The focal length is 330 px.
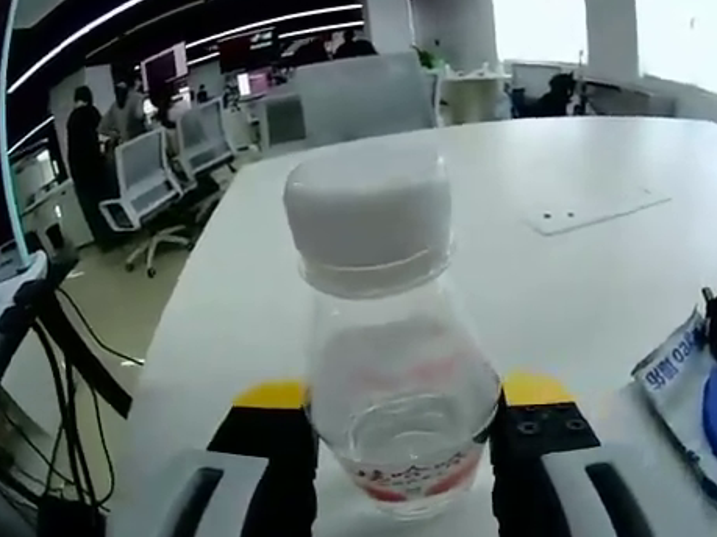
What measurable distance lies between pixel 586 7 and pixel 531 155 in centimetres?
289.8

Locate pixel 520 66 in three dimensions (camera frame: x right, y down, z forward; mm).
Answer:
(1348, -1703, 2166)

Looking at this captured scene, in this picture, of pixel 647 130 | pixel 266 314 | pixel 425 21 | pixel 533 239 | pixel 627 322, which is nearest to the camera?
pixel 627 322

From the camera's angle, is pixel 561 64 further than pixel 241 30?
No

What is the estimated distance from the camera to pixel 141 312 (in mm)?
1648

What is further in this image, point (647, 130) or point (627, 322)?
point (647, 130)

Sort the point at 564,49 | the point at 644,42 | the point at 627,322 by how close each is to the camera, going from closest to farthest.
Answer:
the point at 627,322, the point at 644,42, the point at 564,49

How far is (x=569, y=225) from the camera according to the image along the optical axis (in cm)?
33.8

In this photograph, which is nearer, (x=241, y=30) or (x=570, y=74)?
(x=570, y=74)

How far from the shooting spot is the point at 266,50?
2526 mm

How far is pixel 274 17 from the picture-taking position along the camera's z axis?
4.285m

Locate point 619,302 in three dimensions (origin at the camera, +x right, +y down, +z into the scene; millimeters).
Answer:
(228, 36, 225)

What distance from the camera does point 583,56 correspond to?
2.050 meters

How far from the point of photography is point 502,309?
25.7 cm

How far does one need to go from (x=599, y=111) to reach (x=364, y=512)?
296.9 centimetres

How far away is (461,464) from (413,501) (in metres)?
0.033

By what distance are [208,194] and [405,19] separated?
428.6 centimetres

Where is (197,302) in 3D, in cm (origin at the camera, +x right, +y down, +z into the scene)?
(-18.1, 4.0, 34.0)

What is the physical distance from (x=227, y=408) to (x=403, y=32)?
5.738 m

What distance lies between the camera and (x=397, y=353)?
0.069m

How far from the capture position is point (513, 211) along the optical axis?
15.30 inches

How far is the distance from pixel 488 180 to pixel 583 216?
0.173 meters

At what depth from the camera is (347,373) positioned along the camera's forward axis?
0.241 feet
